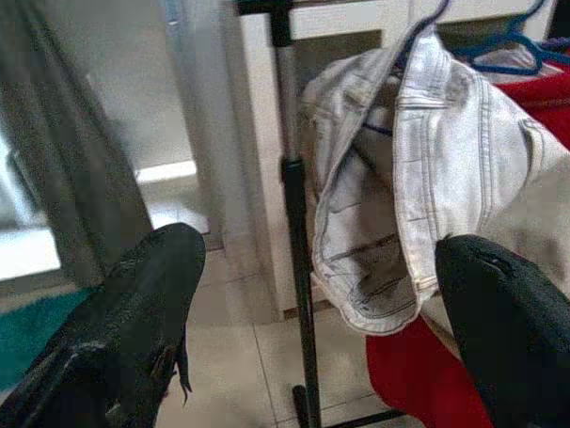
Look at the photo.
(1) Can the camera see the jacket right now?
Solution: yes
